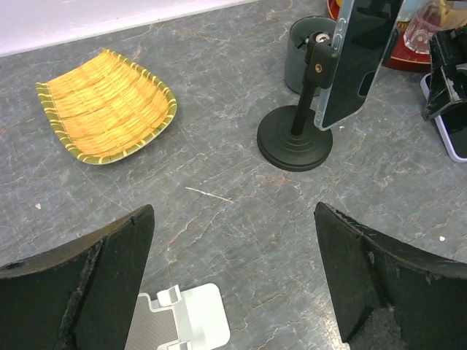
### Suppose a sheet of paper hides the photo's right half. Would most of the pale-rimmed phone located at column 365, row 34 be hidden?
yes

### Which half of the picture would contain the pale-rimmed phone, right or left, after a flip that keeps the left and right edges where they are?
right

